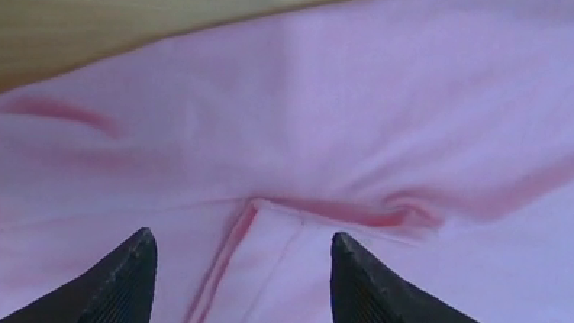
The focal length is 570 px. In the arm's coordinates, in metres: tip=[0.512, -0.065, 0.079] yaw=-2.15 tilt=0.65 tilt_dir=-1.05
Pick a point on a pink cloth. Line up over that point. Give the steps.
Pink cloth: pixel (495, 126)
Going straight down, the gripper lands at: (187, 182)
Offset right in the picture ≈ 0.136 m
Offset up in the picture ≈ 0.011 m
Picture right, in the arm's axes = (cos(yaw), sin(yaw)) = (cos(-2.15), sin(-2.15)) = (-0.547, -0.837)
Picture up, in the arm's axes = (-sin(yaw), cos(yaw)) = (0.837, -0.547)
Move = offset right × picture right + offset up × picture up = 0.136 × (-0.547, -0.837) + 0.011 × (0.837, -0.547) = (-0.065, -0.120) m
Goal = tip + move = (0.512, -0.065) + (-0.065, -0.120) = (0.447, -0.185) m
Distance to move = √((-0.065)² + (-0.120)²) = 0.136 m
Already lined up (within 0.02 m)? 0.136 ≥ 0.02, so no
